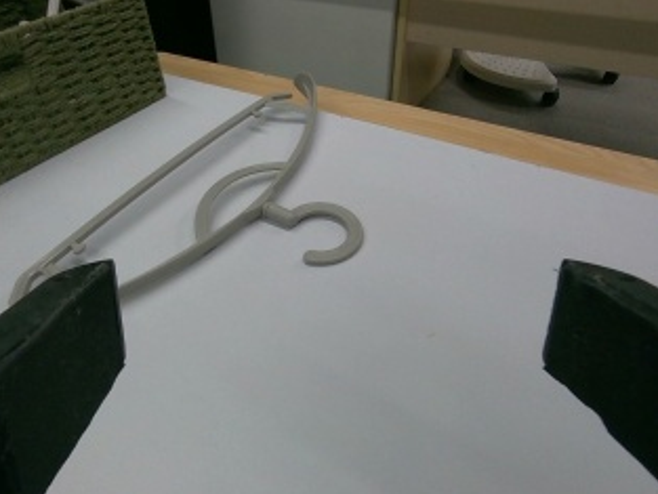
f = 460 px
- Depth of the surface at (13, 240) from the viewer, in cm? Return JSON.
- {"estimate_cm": 35.1}
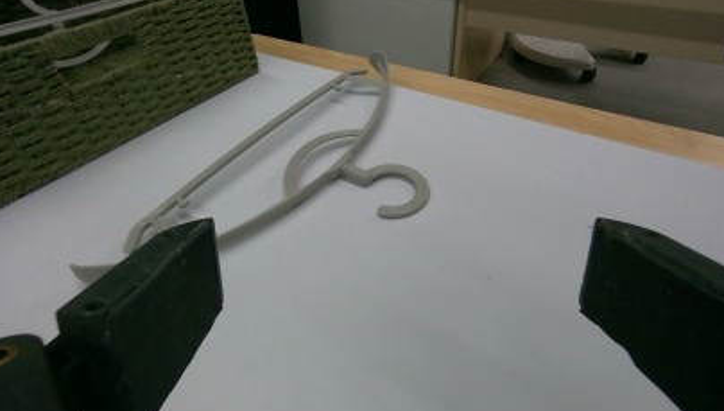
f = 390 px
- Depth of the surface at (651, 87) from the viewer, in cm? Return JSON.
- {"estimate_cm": 158.3}
